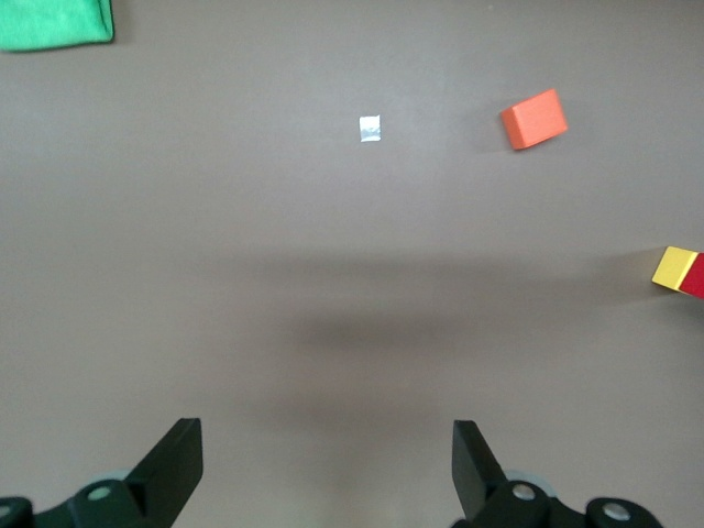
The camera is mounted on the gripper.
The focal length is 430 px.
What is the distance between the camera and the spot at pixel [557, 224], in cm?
That's 54.8 centimetres.

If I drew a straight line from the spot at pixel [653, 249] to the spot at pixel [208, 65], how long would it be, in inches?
Close to 24.2 inches.

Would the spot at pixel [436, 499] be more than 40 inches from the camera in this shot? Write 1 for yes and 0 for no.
0

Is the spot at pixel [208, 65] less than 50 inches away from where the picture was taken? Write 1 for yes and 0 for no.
1

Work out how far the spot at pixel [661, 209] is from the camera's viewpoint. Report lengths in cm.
It's roughly 53.6 centimetres from the lens.

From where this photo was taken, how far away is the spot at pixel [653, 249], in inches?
It's 21.6 inches away.

